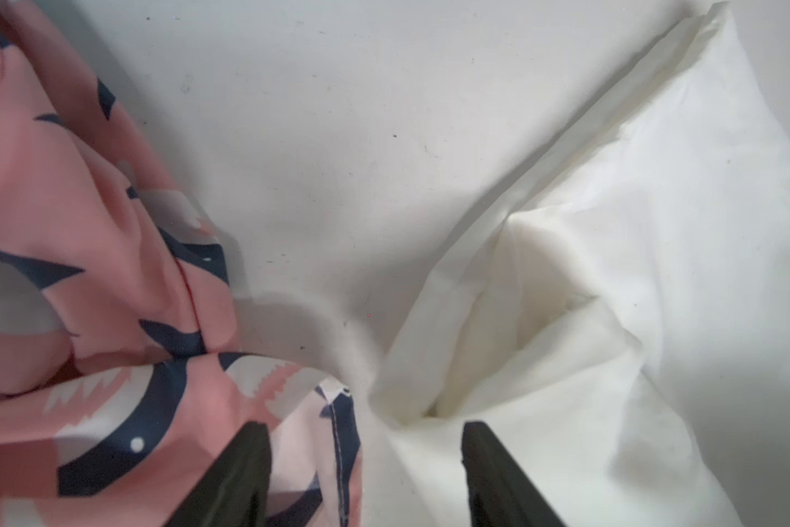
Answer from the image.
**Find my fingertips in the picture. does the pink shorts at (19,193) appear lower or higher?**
higher

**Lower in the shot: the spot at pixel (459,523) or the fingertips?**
the spot at pixel (459,523)

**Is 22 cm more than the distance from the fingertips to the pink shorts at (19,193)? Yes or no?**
yes

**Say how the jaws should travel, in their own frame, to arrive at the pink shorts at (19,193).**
10.3 cm left, 4.8 cm up, 3.9 cm forward

